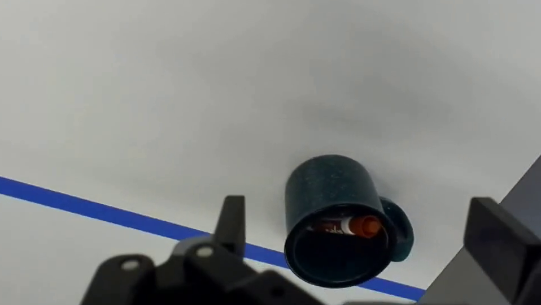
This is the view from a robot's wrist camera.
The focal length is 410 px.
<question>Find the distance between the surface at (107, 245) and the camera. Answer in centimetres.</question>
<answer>49.1</answer>
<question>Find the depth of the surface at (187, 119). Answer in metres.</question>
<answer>0.407</answer>
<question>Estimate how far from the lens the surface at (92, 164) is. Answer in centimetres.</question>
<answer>43.3</answer>
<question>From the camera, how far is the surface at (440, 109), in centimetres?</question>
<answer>40.5</answer>
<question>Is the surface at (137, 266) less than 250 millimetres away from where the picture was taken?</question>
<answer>Yes.</answer>
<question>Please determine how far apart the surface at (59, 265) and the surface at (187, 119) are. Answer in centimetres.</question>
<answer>26.4</answer>
